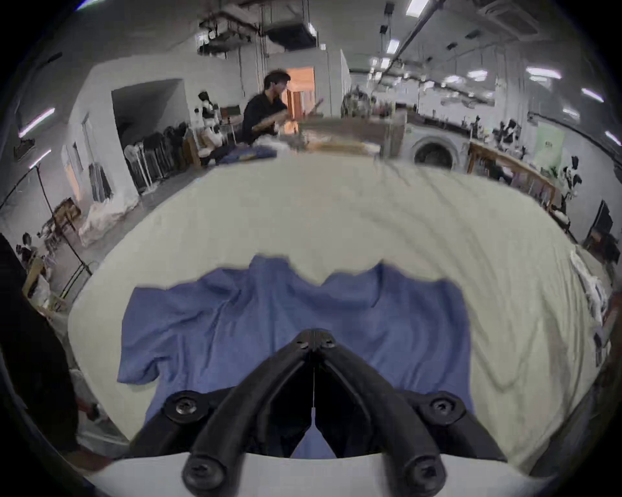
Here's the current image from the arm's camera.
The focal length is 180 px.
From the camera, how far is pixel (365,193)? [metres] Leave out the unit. 0.481
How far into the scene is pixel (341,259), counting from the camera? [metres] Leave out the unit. 0.299
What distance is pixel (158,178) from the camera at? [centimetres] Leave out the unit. 300.3
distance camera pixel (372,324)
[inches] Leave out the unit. 8.6
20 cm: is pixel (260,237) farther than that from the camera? yes
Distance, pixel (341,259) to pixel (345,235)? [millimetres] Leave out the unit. 63
